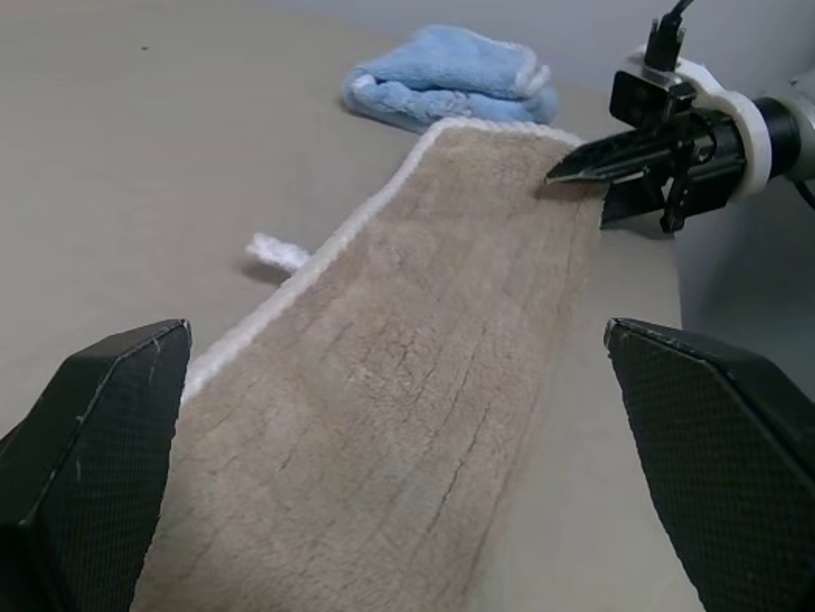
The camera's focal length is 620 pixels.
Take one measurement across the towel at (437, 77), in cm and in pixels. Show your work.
Actual size ≈ 16.9 cm
Edges: (345, 84), (548, 69)
Size in pixels = sqrt((548 - 345)^2 + (84 - 69)^2) = 204 px
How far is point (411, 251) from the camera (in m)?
0.301
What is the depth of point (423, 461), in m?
0.192
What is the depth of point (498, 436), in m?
0.208
